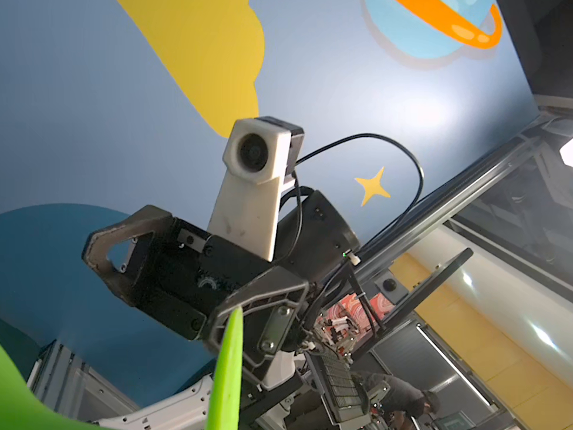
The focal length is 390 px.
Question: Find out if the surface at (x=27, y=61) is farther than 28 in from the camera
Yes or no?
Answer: no

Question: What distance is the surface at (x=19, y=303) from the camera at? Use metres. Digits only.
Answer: 0.651

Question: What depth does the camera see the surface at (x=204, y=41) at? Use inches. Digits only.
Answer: 24.4

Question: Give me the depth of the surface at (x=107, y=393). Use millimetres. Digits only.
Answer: 734

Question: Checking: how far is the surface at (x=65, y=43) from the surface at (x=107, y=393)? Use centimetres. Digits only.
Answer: 61.1

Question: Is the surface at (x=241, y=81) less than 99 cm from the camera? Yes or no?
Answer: yes

